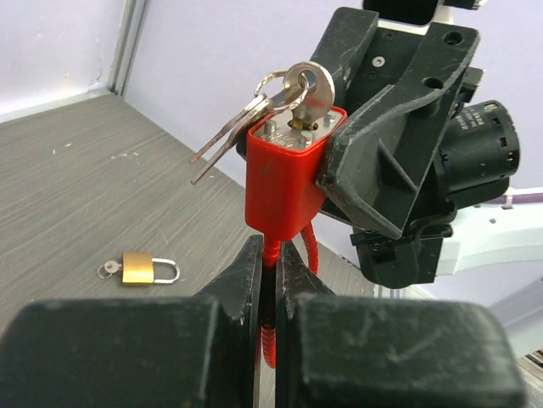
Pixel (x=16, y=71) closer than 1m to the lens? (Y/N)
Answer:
Y
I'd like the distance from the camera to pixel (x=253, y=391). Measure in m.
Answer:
0.078
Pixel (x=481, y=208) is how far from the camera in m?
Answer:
0.269
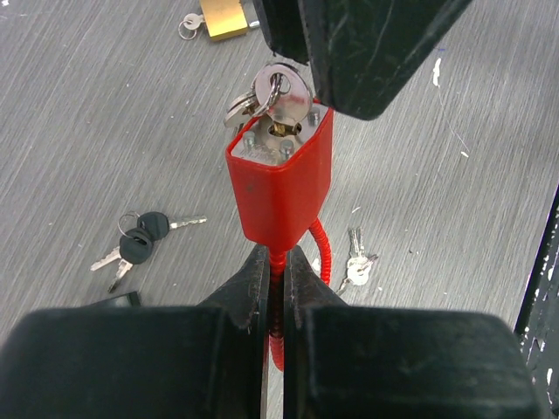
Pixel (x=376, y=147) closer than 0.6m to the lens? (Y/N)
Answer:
Y
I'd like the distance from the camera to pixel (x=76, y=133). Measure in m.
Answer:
0.336
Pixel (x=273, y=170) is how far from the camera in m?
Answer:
0.076
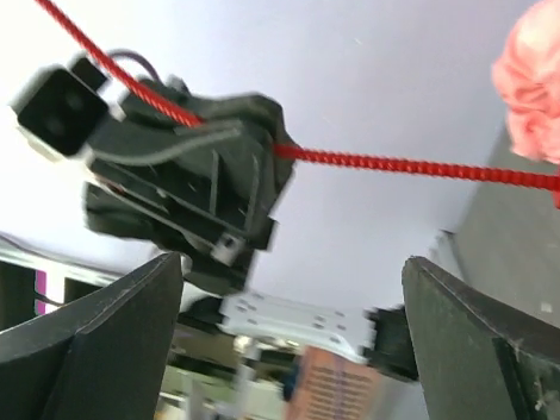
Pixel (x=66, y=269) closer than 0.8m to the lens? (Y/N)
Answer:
N
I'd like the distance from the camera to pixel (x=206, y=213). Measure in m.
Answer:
0.243
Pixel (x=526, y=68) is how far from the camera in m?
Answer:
0.524
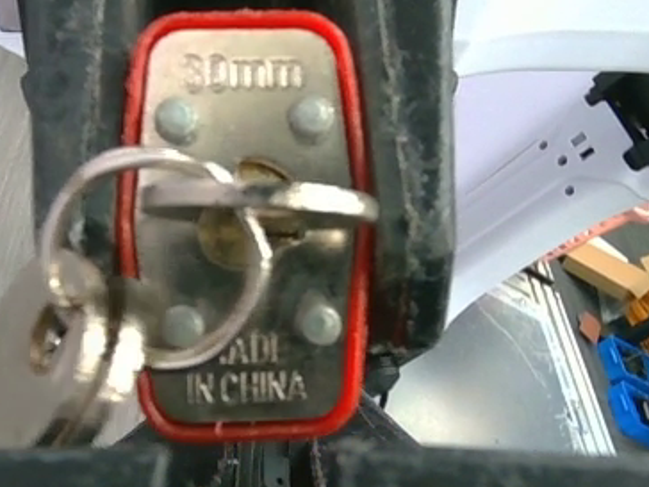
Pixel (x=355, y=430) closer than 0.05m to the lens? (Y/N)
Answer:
N
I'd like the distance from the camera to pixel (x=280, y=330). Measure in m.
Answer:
0.053
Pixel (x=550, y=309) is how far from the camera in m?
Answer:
1.061
